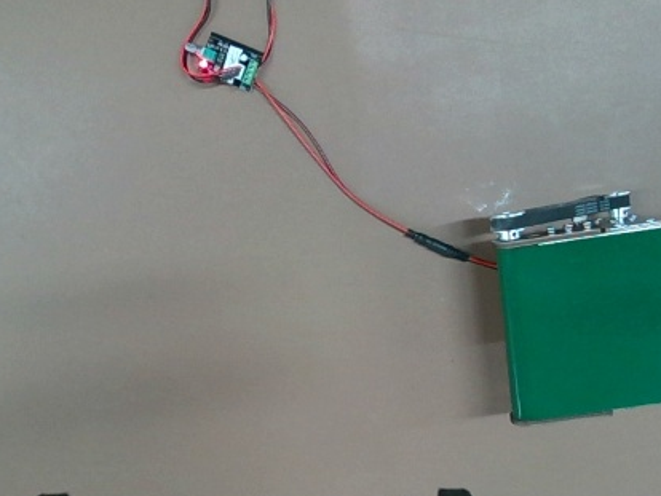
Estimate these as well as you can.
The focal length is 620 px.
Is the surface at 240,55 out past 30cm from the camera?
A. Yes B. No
A. Yes
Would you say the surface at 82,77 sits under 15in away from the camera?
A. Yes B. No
B. No
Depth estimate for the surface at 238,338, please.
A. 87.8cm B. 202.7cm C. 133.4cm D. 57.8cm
D. 57.8cm
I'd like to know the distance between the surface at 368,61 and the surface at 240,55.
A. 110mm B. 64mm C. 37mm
A. 110mm
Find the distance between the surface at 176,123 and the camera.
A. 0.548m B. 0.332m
A. 0.548m
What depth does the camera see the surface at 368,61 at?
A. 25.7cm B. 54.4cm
B. 54.4cm
